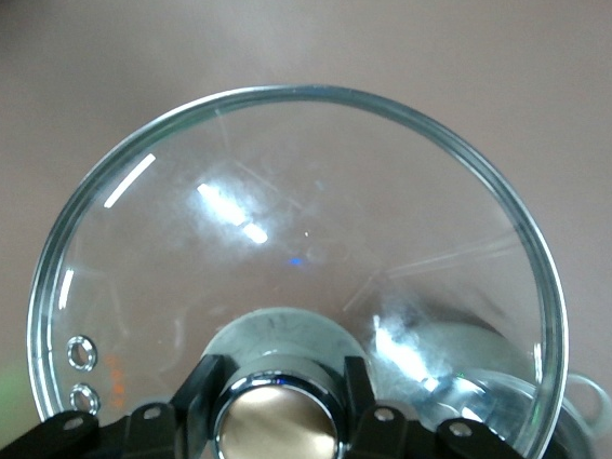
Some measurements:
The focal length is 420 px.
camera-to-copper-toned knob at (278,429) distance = 13.0 cm
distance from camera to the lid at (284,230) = 22.3 cm
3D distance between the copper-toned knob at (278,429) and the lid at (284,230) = 11.2 cm
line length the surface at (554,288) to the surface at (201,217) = 16.0 cm
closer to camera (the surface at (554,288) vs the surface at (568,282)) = the surface at (554,288)
